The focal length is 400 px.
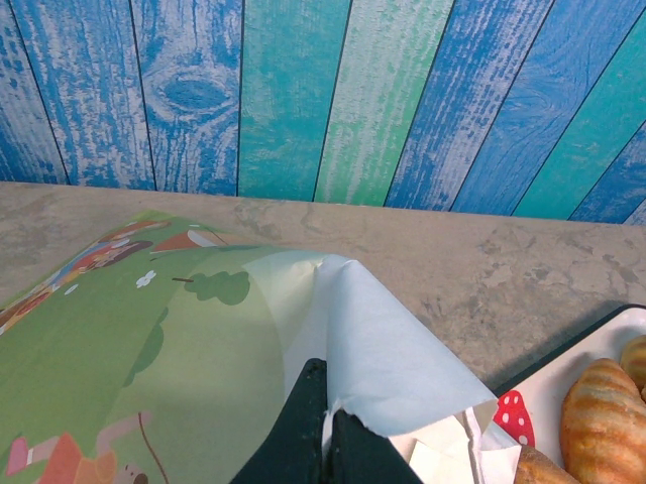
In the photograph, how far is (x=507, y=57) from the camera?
0.400m

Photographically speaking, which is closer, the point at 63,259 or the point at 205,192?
the point at 63,259

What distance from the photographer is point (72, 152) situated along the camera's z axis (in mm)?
426

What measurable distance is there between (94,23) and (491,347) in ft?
1.542

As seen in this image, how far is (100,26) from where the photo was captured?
34.5 centimetres

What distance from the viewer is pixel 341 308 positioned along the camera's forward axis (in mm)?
107

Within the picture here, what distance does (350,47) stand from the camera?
14.97 inches

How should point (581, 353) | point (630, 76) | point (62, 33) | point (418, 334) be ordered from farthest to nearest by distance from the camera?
1. point (630, 76)
2. point (581, 353)
3. point (62, 33)
4. point (418, 334)

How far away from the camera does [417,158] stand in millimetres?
477

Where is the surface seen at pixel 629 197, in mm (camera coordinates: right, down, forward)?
(433, -65, 554)

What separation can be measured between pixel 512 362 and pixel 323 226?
23.9 cm

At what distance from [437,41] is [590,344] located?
33.6 cm

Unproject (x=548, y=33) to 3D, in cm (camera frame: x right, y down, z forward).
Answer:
(22.2, -20.7, 38.7)

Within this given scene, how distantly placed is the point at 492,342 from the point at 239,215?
297 mm

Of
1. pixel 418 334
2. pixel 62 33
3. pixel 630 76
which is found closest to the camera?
pixel 418 334

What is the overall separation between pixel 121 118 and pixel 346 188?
263 mm

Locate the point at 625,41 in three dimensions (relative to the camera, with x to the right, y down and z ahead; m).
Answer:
(0.308, -0.205, 0.399)

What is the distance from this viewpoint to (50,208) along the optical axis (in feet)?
1.328

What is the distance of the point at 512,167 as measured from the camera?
0.499 metres

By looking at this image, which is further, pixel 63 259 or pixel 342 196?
pixel 342 196

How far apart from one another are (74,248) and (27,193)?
0.333 ft

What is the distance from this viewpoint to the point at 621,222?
1.932ft

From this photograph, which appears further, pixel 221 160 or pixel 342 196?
pixel 342 196
